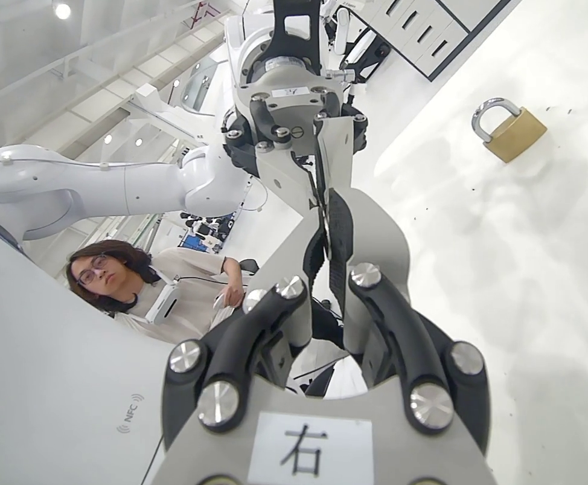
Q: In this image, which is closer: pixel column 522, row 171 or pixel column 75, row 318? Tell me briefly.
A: Pixel column 522, row 171, it seems.
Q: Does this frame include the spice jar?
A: no
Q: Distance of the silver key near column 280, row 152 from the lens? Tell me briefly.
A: I can't find the silver key in this picture.
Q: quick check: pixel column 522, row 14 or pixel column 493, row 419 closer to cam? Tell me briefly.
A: Pretty sure it's pixel column 493, row 419.
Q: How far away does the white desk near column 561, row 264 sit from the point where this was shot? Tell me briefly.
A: Roughly 18.3cm from the viewpoint.
